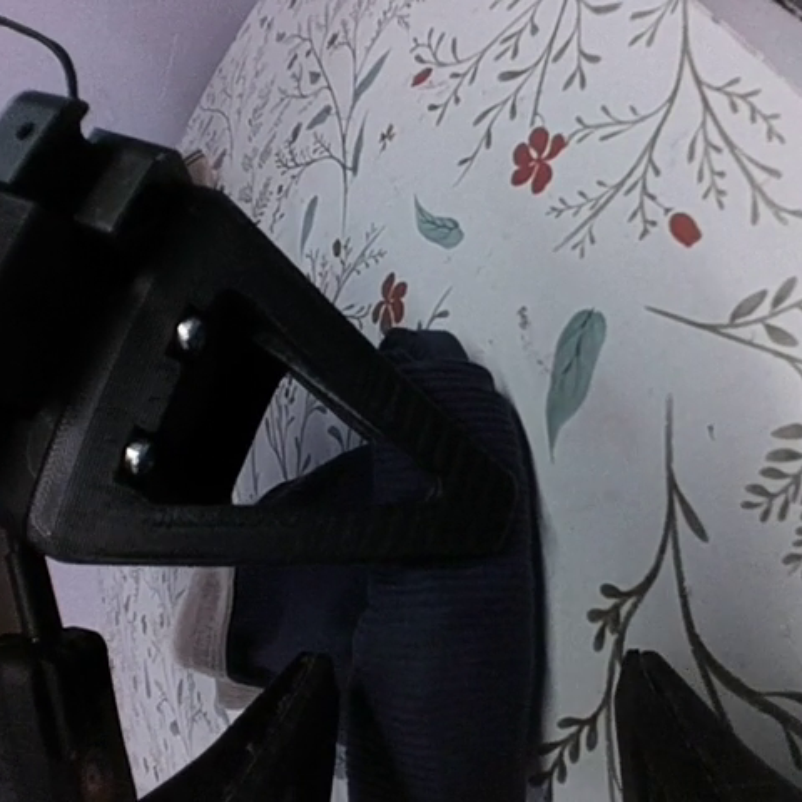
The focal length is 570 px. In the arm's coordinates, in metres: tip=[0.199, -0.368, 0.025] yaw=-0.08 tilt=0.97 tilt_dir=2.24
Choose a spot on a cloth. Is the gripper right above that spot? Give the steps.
Cloth: pixel (435, 647)
Where the gripper would land: (478, 680)
Gap right in the picture ≈ -0.004 m
Gap up in the picture ≈ 0.007 m
Picture right, in the arm's axes = (cos(yaw), sin(yaw)) = (cos(-0.08), sin(-0.08)) = (0.997, -0.080)
Picture up, in the arm's axes = (-sin(yaw), cos(yaw)) = (0.080, 0.997)
Move = gap right × picture right + gap up × picture up = -0.004 × (0.997, -0.080) + 0.007 × (0.080, 0.997) = (-0.003, 0.007) m
Goal = tip + move = (0.199, -0.368) + (-0.003, 0.007) = (0.196, -0.361) m
Distance to move = √((-0.003)² + 0.007²) = 0.008 m
Lined up (within 0.02 m)? 0.008 < 0.02, so yes
